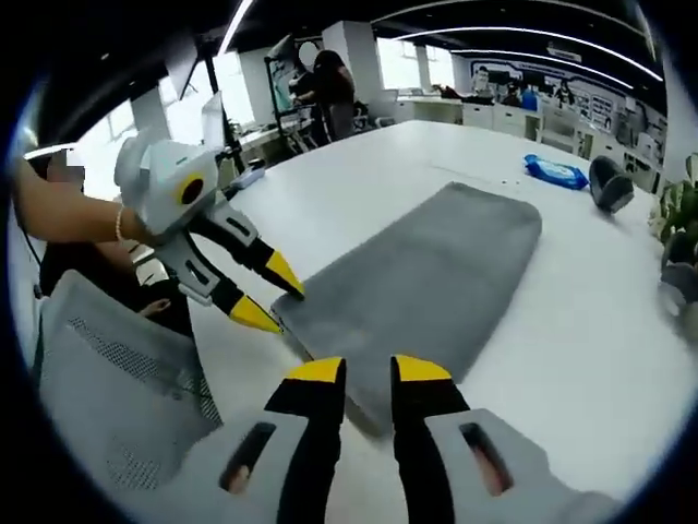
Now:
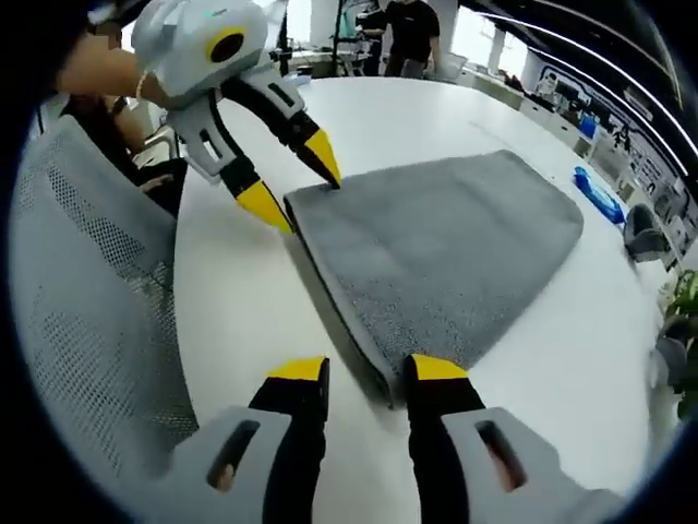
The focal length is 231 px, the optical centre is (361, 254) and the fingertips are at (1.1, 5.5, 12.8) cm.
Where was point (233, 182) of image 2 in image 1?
[223, 301]
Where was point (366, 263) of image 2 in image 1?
[344, 343]
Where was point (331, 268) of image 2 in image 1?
[319, 352]
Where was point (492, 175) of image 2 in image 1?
[441, 217]
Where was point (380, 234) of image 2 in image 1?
[351, 318]
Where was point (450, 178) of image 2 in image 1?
[402, 240]
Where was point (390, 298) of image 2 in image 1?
[372, 362]
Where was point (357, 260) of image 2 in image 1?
[340, 345]
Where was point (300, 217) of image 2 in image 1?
[286, 320]
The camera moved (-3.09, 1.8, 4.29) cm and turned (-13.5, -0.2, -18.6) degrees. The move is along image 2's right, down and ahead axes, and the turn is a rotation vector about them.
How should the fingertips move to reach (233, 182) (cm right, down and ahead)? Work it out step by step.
Same point in image 1: (223, 301)
Lens distortion: too large to triangulate
Depth ~ 13.6 cm
Right of the camera ~ -8.7 cm
Down from the camera ~ -4.9 cm
From the fingertips = (right, down, depth) - fingertips = (-8.7, -4.9, 13.6) - (1.1, 5.5, 12.8) = (-9.8, -10.4, 0.8) cm
Would the fingertips close on that exact spot? no
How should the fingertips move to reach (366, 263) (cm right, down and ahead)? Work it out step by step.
Same point in image 1: (344, 343)
Lens distortion: too large to triangulate
Depth ~ 15.4 cm
Right of the camera = (x - centre x) * depth / focal length = (366 - 361) * 15.4 / 231 = 0.3 cm
Down from the camera = (y - centre y) * depth / focal length = (263 - 254) * 15.4 / 231 = 0.6 cm
From the fingertips = (right, down, depth) - fingertips = (0.3, 0.6, 15.4) - (1.1, 5.5, 12.8) = (-0.8, -4.9, 2.6) cm
Would the fingertips close on that exact spot? no
